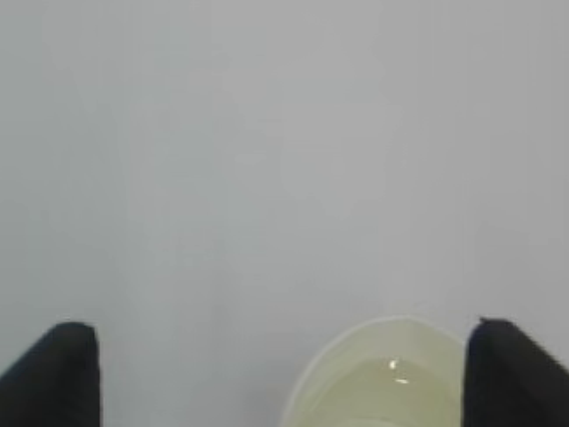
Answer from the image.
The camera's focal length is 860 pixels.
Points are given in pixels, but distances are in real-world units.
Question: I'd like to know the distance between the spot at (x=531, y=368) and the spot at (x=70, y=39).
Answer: Somewhere around 37.1 centimeters.

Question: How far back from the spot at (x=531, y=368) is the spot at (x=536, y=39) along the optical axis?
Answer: Around 33.7 centimeters, I think.

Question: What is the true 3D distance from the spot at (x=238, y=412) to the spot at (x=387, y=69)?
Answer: I get 18.6 centimeters.

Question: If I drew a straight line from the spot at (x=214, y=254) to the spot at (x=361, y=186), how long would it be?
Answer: Somewhere around 7.5 centimeters.

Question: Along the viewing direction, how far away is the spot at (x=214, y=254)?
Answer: I'd estimate 37.4 centimeters.

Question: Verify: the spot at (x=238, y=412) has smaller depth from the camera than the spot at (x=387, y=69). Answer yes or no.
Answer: yes

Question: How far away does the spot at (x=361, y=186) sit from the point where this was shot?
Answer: Roughly 39.4 centimeters from the viewpoint.

